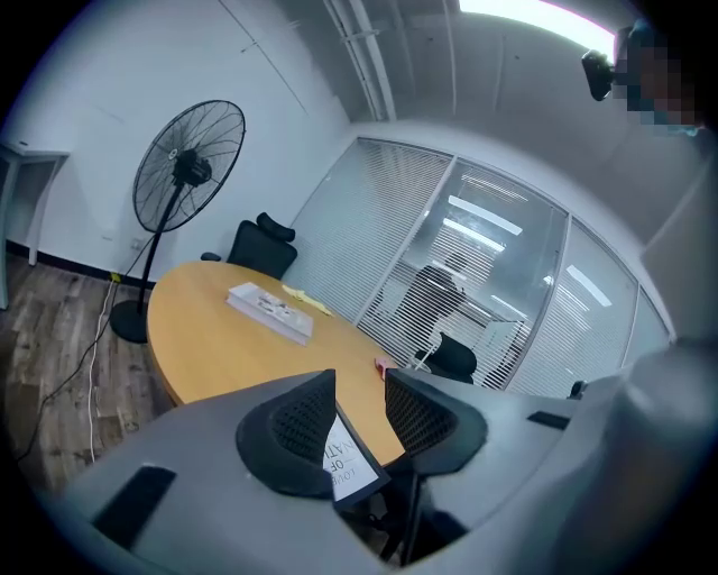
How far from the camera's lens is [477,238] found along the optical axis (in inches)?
40.66

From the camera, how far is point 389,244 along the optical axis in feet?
3.967

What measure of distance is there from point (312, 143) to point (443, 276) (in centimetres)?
173.7

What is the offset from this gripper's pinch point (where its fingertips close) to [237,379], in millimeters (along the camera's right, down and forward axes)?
(-218, 105, 122)

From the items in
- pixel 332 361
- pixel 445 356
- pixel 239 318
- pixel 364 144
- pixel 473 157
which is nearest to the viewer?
pixel 239 318

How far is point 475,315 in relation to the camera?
0.958 metres

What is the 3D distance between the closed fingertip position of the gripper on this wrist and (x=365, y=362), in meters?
0.583

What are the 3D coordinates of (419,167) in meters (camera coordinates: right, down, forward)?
(0.519, -1.042, 1.262)

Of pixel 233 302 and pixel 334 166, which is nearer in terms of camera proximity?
pixel 233 302

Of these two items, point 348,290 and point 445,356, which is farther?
point 348,290

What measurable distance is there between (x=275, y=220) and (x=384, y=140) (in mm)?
1375

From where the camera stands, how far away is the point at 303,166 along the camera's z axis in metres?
1.416

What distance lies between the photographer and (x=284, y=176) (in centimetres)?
133.9

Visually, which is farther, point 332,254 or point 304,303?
point 332,254

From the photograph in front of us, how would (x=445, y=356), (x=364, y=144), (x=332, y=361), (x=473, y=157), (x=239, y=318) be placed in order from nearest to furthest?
1. (x=239, y=318)
2. (x=332, y=361)
3. (x=445, y=356)
4. (x=473, y=157)
5. (x=364, y=144)

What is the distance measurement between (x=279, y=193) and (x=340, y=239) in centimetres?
76.9

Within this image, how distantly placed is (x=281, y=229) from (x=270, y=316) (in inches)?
44.72

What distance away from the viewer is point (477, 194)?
1073 mm

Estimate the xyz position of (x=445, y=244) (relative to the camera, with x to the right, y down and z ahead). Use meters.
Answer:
(0.606, -0.299, 1.099)

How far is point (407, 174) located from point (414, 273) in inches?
35.17

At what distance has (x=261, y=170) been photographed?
1177 mm

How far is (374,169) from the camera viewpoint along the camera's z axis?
1403 mm

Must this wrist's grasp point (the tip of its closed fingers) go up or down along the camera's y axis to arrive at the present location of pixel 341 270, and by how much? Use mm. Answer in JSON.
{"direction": "up", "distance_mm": 181}

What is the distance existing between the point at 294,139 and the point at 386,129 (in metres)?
0.994

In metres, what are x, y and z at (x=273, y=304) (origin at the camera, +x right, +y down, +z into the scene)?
(-0.284, 0.060, 0.519)

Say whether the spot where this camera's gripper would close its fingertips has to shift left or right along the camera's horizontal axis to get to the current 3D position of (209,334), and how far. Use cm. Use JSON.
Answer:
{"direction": "left", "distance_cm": 31.4}

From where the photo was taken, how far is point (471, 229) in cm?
105.4
